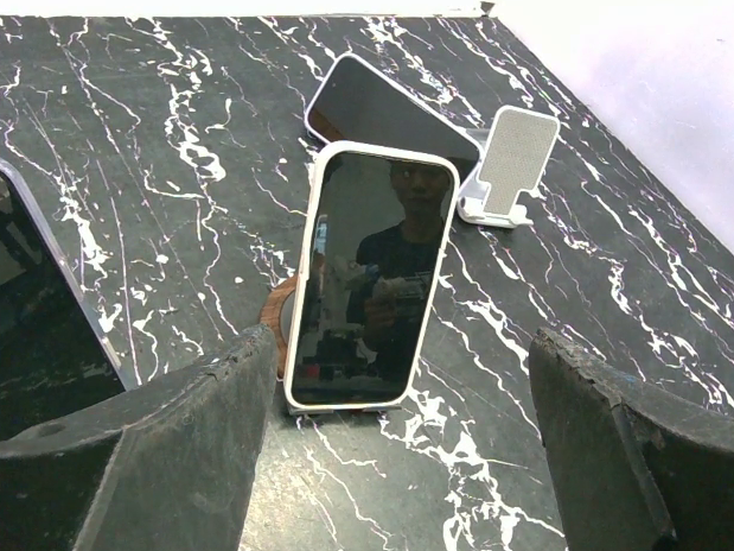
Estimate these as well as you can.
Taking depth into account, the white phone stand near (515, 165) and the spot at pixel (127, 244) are 306 mm apart.
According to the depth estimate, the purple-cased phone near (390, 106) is 429 mm from the camera.
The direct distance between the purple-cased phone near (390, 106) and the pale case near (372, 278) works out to 212 mm.
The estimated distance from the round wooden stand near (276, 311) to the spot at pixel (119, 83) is 236 mm.
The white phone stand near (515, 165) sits 436 mm from the camera.
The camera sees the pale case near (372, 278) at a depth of 273 mm.
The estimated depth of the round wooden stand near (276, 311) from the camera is 336 mm.
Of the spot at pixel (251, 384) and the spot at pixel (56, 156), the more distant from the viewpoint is the spot at pixel (56, 156).
